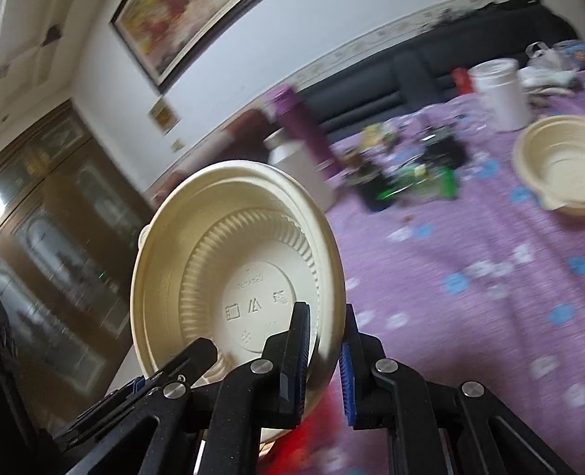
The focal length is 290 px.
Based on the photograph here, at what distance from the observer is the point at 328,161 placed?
0.589m

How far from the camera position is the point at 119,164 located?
298.5cm

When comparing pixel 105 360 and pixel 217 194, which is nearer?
pixel 217 194

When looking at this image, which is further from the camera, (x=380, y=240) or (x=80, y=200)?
(x=80, y=200)

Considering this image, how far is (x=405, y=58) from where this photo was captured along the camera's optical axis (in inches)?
44.79

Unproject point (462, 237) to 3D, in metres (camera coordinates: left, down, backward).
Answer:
(-0.184, 0.000, -0.273)

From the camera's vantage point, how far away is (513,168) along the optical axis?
0.919 ft

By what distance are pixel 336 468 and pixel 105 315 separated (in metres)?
3.239

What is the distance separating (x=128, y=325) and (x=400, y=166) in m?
3.273

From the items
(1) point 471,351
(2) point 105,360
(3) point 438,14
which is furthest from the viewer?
(2) point 105,360

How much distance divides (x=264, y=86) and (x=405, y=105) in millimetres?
1009

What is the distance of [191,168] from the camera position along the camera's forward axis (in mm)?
1399

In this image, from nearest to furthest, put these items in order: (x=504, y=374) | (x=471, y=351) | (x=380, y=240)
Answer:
(x=504, y=374), (x=471, y=351), (x=380, y=240)

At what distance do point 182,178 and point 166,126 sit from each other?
1.416 meters

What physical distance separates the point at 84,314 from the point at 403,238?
320.3cm

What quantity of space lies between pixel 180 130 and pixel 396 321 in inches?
102.39

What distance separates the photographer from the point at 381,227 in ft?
1.228

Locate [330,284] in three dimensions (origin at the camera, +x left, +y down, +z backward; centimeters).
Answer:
(-1.3, 1.6, -9.7)

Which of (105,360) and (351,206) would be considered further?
(105,360)

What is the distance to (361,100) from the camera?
136.4 centimetres

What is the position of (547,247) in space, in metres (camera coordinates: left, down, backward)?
(-0.237, 0.010, -0.189)

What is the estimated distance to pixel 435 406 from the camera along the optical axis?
0.201ft

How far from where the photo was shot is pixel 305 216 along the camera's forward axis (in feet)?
0.351
